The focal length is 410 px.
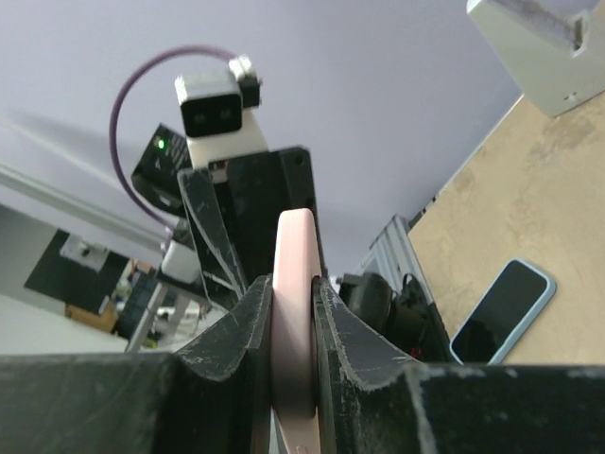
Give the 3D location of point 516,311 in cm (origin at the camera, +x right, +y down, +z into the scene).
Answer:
(25.2, 10.0, 48.1)

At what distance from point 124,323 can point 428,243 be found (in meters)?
2.89

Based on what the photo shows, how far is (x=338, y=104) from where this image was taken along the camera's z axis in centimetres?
73.4

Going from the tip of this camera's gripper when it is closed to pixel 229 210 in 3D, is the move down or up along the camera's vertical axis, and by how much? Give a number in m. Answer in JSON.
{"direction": "up", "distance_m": 0.040}

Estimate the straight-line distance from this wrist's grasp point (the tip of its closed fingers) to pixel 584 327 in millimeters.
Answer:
397

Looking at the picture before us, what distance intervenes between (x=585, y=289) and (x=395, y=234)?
1.398 feet

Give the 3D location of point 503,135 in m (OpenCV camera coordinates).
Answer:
(0.326, -0.148, 0.668)

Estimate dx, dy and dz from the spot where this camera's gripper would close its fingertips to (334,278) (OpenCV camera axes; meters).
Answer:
(0.076, 0.091, 0.801)

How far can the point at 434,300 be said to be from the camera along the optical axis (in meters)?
0.65

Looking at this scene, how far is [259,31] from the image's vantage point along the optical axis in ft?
2.22

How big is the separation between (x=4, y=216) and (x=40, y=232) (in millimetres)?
311

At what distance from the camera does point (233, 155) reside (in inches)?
11.93

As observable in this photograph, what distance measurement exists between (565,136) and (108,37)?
75.8 centimetres

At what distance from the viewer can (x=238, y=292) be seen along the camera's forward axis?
0.26m

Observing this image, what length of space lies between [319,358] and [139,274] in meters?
3.59

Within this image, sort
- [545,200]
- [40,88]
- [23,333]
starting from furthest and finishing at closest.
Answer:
[23,333]
[40,88]
[545,200]

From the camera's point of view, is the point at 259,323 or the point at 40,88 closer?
the point at 259,323

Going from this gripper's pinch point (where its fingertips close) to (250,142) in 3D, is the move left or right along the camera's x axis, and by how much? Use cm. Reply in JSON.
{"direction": "left", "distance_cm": 3.6}

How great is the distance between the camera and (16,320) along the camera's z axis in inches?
105.80

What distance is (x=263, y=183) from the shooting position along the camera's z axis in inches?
11.73

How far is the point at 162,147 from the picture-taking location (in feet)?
1.15

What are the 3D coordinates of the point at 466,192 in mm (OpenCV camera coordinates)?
(275, -58, 692)

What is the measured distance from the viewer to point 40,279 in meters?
1.15

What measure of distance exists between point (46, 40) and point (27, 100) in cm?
16.3

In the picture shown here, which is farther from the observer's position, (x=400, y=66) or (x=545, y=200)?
(x=400, y=66)

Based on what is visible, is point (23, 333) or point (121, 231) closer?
point (121, 231)

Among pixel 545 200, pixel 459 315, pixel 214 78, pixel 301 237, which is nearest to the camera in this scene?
pixel 301 237
